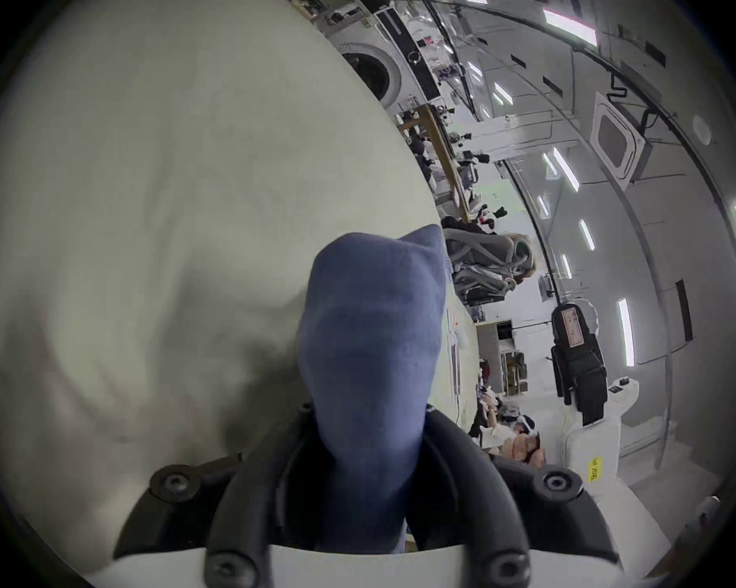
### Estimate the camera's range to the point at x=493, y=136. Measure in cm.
Around 471.0 cm

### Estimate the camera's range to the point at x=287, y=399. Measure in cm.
Around 13.8 cm

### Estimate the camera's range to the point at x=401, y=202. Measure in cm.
Around 50.0 cm

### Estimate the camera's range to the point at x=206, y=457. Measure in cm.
Around 7.8 cm

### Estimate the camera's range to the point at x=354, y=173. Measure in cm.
Around 30.5 cm

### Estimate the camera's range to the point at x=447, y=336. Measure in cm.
Around 64.2 cm

